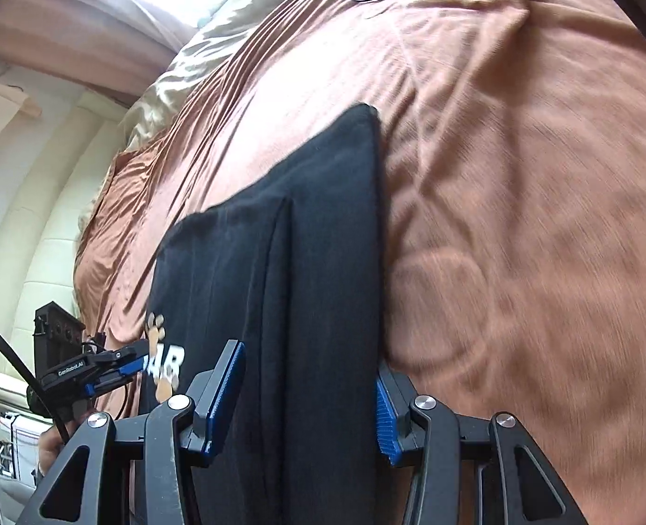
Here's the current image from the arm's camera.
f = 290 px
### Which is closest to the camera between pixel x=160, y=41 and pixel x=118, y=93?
Going with pixel x=160, y=41.

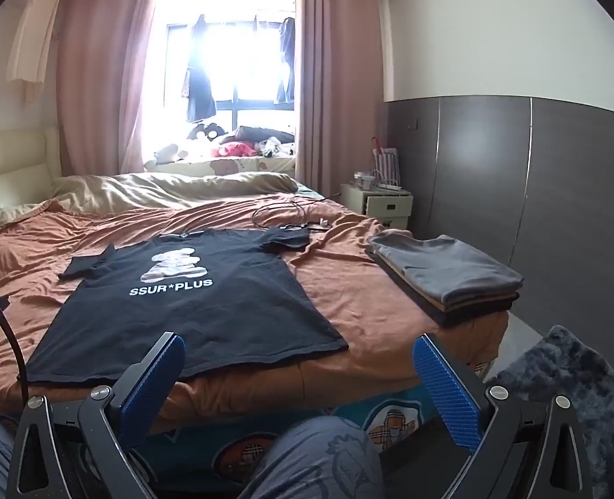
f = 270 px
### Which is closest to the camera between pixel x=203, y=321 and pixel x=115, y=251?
Going with pixel x=203, y=321.

